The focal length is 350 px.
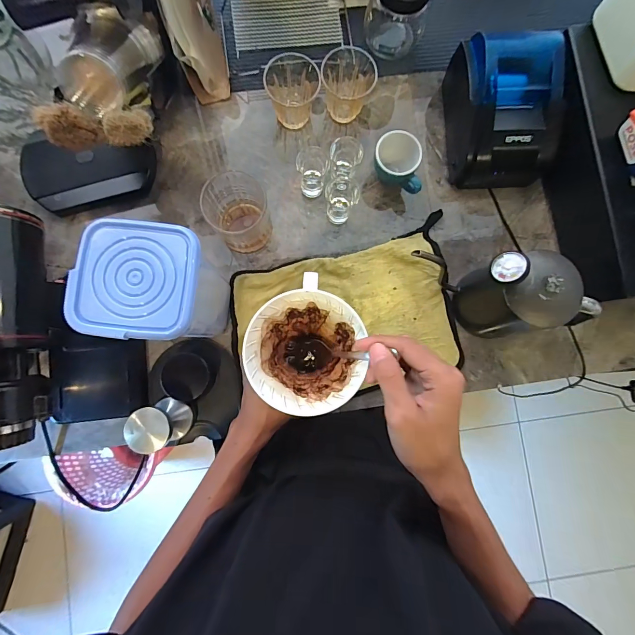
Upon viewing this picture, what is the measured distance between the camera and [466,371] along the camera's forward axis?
51.0cm

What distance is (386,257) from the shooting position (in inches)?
20.10

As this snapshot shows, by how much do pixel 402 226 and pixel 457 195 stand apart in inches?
3.83

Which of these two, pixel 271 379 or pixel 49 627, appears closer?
pixel 271 379

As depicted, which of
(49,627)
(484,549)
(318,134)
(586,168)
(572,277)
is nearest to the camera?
(484,549)

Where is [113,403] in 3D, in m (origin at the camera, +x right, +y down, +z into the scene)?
(-0.274, 0.115, 0.467)

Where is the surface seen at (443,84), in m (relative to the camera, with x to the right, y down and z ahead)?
(0.193, -0.355, 0.532)

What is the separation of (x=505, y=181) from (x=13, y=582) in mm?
1973

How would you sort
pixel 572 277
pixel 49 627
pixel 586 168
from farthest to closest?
pixel 49 627
pixel 586 168
pixel 572 277

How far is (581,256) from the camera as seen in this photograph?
1.610 feet

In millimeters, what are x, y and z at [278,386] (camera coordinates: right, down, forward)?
(-37, 66, 333)

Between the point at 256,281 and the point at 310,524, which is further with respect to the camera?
the point at 256,281

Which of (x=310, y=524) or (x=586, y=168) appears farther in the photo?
(x=586, y=168)

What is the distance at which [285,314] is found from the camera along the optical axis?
0.342 meters

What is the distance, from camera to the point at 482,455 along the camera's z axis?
155.1 centimetres

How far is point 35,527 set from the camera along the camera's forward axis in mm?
1324

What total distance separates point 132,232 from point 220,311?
0.643 feet

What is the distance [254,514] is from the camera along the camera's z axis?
0.311m

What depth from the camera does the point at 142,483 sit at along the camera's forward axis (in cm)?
104.1

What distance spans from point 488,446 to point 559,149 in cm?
137.8

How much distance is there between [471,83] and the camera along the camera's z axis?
45.6cm

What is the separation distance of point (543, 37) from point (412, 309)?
15.29 inches

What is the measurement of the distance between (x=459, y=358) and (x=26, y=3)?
25.31 inches
